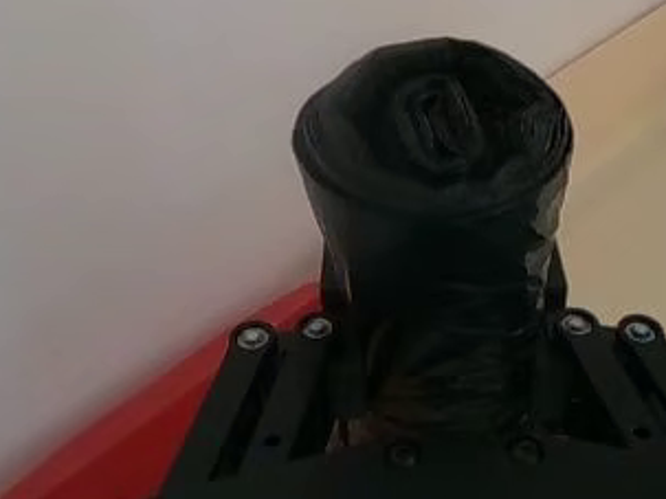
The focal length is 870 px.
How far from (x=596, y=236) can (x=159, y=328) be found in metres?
0.264

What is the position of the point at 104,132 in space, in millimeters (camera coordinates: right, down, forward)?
(-83, -43, 325)

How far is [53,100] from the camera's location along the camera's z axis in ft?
1.002

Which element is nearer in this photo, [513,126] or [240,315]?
[513,126]

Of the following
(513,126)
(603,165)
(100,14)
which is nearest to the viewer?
(513,126)

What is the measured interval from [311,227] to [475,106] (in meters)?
0.307

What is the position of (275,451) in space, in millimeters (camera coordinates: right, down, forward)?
(-8, 30, 135)

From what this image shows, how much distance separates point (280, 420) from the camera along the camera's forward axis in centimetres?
14.1

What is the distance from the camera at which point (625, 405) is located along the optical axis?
0.135 meters

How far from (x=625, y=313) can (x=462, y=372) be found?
0.355m

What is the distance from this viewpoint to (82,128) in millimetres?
318

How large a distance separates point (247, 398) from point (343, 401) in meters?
0.017

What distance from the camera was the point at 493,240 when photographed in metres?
0.120

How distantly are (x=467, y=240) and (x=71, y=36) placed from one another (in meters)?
0.219

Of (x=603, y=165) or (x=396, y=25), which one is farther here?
(x=603, y=165)

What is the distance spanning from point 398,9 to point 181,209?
13.4 centimetres

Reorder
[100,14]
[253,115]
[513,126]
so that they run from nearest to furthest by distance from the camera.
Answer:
1. [513,126]
2. [100,14]
3. [253,115]

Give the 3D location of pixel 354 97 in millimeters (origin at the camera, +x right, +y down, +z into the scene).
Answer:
(3, -22, 124)

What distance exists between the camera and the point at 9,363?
0.349 m

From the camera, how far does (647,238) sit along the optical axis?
503 mm

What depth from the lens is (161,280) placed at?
0.380 meters

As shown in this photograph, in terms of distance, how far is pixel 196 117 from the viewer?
1.146 feet

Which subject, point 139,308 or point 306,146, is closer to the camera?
point 306,146
